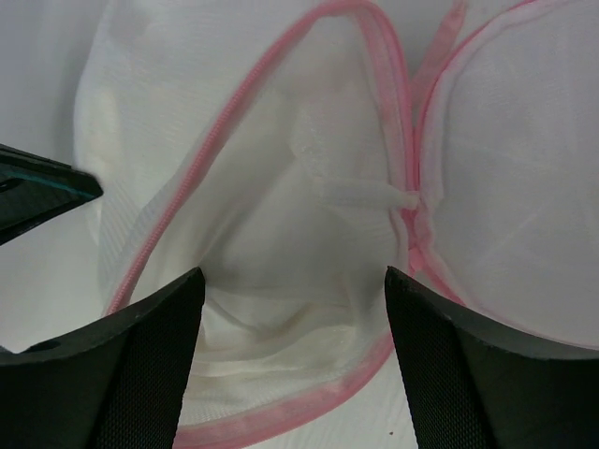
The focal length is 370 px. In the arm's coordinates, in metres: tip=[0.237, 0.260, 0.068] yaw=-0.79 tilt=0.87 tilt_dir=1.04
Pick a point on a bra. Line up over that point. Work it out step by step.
Bra: at (299, 224)
Going straight down, the gripper lands at: (298, 273)
Gap right in the image ≈ 0.001 m
Gap up in the image ≈ 0.021 m
Image right, in the arm's axes = (cos(yaw), sin(yaw)) = (cos(-0.79), sin(-0.79)) = (0.704, -0.710)
Image up, in the arm's axes = (-sin(yaw), cos(yaw)) = (0.710, 0.704)
Move = gap right * image right + gap up * image up = 0.001 * (0.704, -0.710) + 0.021 * (0.710, 0.704) = (0.016, 0.014) m
Target = tip + move = (0.237, 0.260) + (0.016, 0.014) = (0.253, 0.274) m
Length of the move = sqrt(0.016^2 + 0.014^2) = 0.021 m
Already lined up (within 0.02 m)? 0.021 >= 0.02, so no
